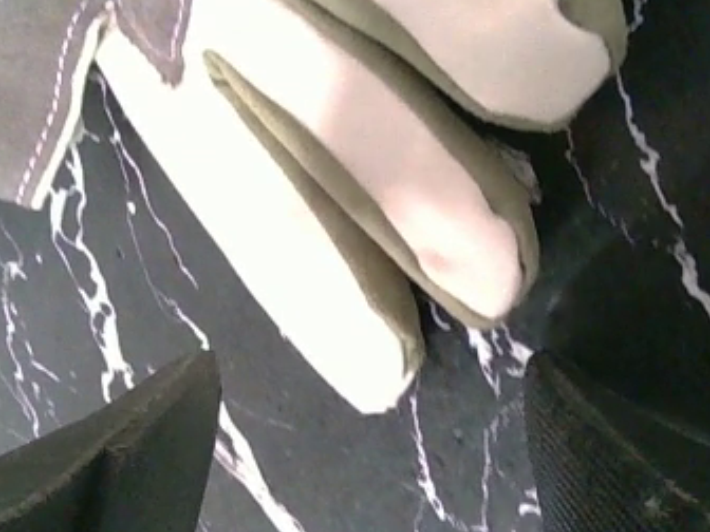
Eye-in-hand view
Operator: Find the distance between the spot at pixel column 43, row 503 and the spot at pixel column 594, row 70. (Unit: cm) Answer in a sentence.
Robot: I'd say 8.6 centimeters.
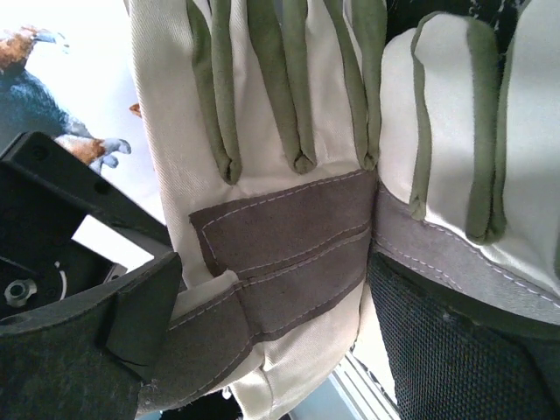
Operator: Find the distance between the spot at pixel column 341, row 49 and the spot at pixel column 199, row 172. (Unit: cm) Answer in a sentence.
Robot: I'd say 8.7 centimeters.
